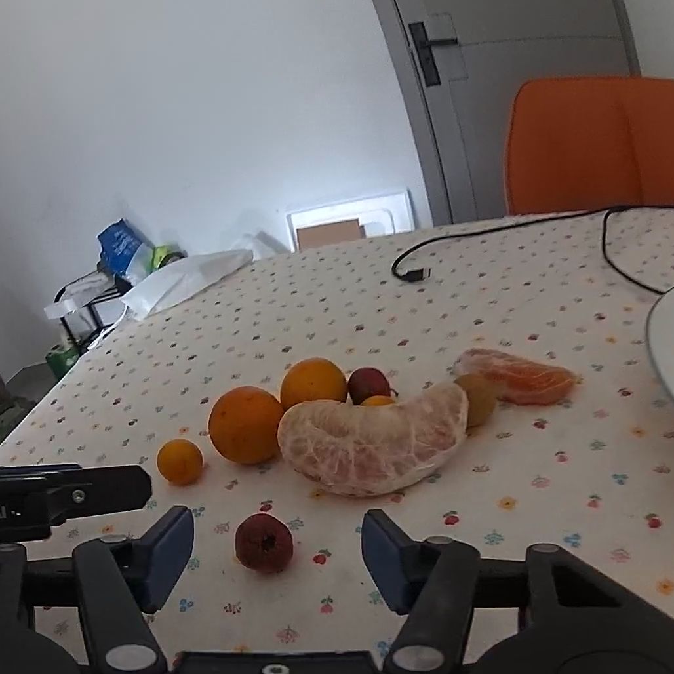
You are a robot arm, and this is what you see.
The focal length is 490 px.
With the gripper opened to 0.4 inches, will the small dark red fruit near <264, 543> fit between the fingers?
No
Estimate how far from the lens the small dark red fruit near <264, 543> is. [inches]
7.7 inches
